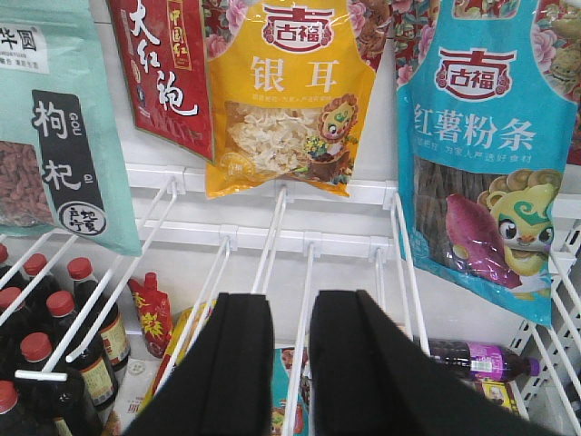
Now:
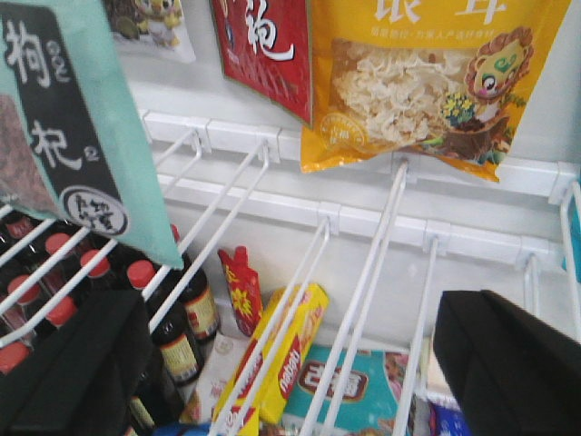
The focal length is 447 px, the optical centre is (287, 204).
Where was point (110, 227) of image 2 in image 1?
[92, 229]
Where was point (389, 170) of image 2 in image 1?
[273, 194]
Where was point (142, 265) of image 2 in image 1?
[61, 294]
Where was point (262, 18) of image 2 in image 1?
[172, 86]
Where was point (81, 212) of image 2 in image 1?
[72, 219]
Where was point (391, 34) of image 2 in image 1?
[266, 98]
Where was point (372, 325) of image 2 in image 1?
hidden
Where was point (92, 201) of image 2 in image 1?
[82, 211]
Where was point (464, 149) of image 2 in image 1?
[322, 174]
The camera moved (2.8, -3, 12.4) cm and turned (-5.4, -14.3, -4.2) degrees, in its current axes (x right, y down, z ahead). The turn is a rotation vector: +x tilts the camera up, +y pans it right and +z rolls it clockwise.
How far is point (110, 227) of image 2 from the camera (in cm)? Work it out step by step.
Same point in image 1: (92, 229)
Lens distortion: small
With the camera's turn undone = (92, 229) rotated by (5.4, 14.3, 4.2) degrees = (214, 177)
Shift in x = 214 - 110 = 104 px
Pixels from centre = 214 - 287 = -73 px
Depth = (focal length * move right - pixels from centre * move ahead) / shift = (447 * 2.8 - (-73) * 12.4) / 104 = (1251.6 - (-905.2)) / 104 = 2156.8 / 104 = 20.7 cm
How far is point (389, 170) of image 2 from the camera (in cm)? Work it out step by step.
Same point in image 1: (273, 194)
Lens distortion: small
With the camera's turn undone = (273, 194) rotated by (5.4, 14.3, 4.2) degrees = (389, 154)
Shift in y = 154 - 170 = -16 px
Pixels from centre = 154 - 204 = -50 px
Depth = (focal length * move down - pixels from centre * move ahead) / shift = (447 * (-3) - (-50) * 12.4) / (-16) = (-1341 - (-620)) / (-16) = -721 / (-16) = 45.1 cm
